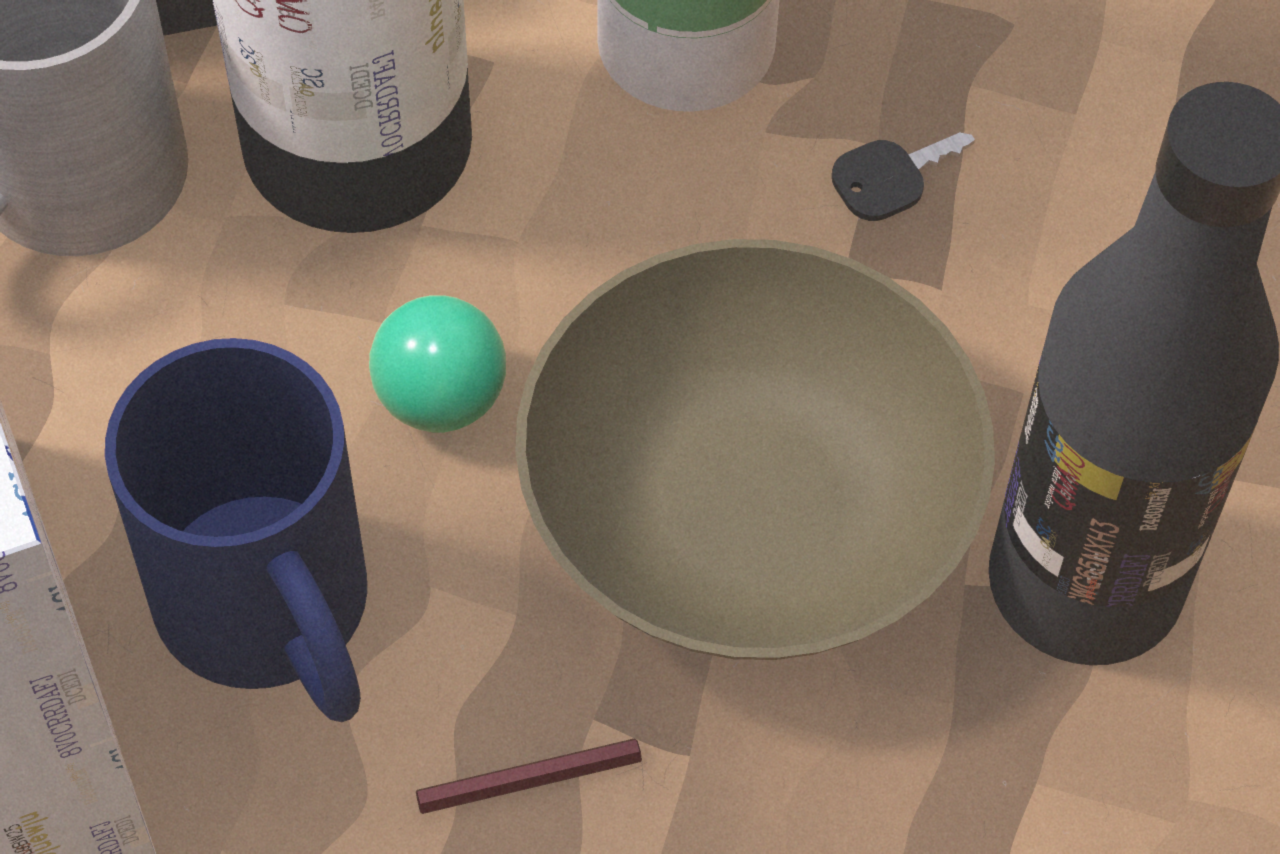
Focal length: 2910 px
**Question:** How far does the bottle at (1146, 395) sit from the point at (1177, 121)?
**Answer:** 3.4 inches

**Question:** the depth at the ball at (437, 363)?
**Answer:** 34.2 inches

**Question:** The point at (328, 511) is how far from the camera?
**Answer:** 31.4 inches

